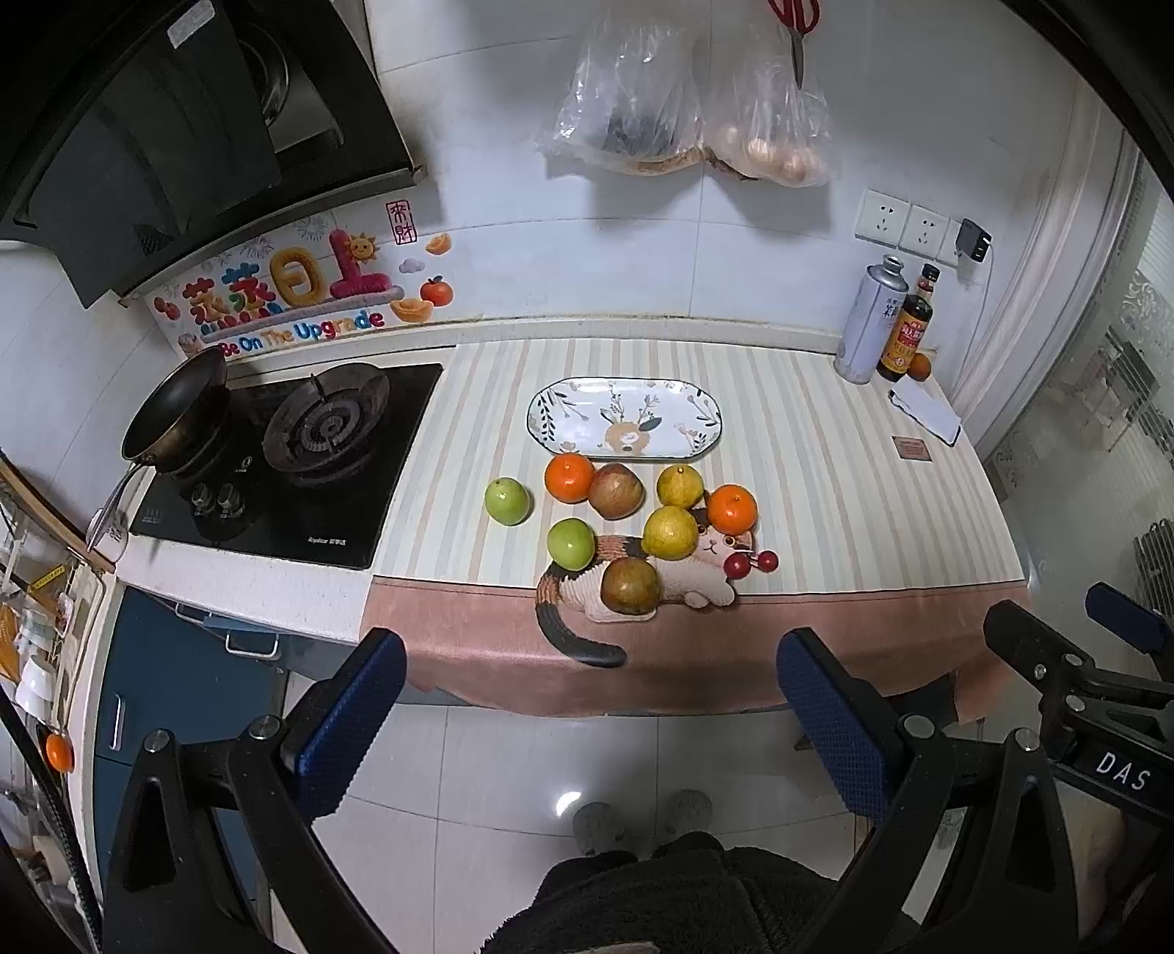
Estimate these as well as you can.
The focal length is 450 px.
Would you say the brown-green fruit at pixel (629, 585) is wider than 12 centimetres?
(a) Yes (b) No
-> (b)
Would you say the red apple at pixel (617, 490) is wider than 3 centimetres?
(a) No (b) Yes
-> (b)
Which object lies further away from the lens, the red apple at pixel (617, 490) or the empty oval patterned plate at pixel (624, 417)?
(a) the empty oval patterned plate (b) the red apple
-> (a)
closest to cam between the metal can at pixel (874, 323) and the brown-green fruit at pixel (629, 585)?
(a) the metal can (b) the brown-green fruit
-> (b)
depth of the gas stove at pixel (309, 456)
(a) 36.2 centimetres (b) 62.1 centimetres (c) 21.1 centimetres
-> (b)
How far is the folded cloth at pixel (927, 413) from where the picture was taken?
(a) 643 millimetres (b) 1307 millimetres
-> (a)
